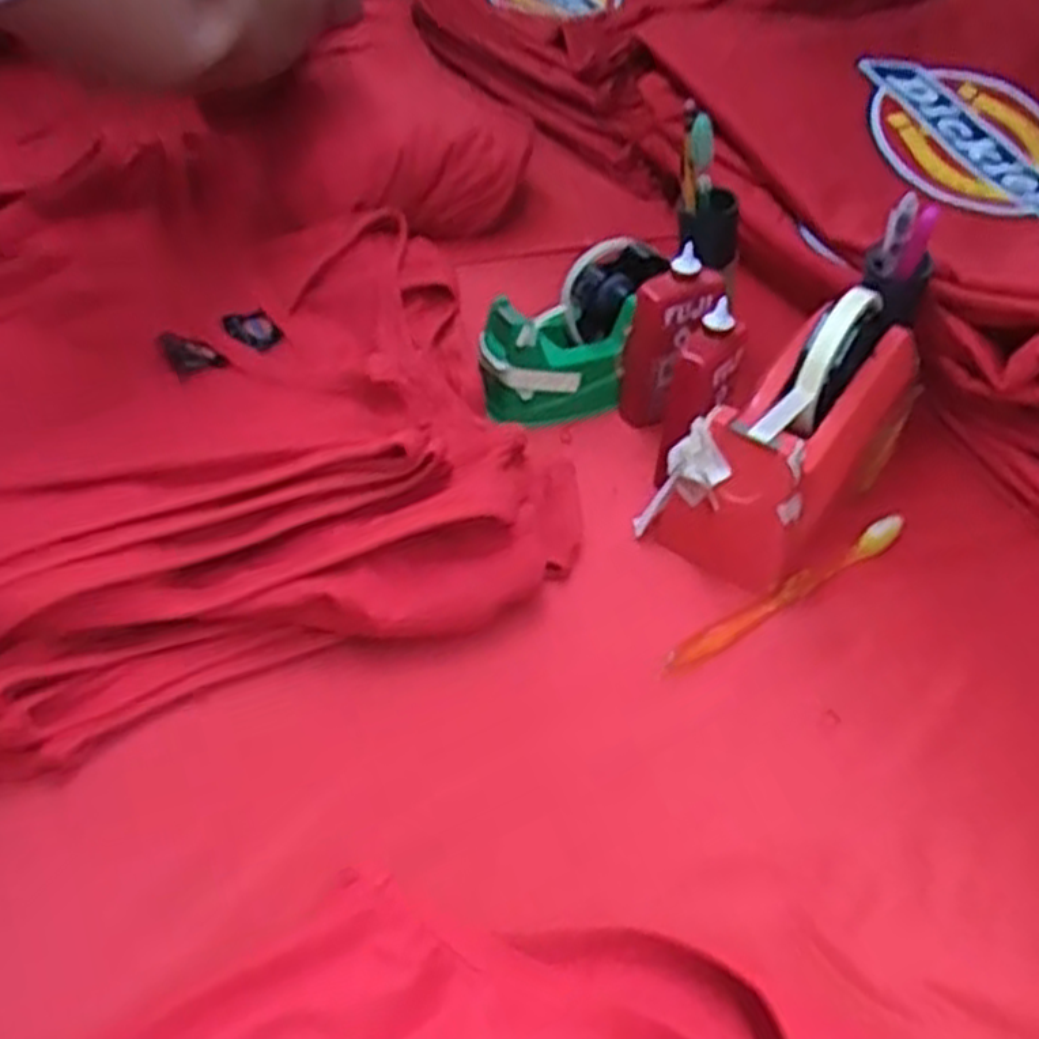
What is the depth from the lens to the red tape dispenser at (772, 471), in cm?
62.6
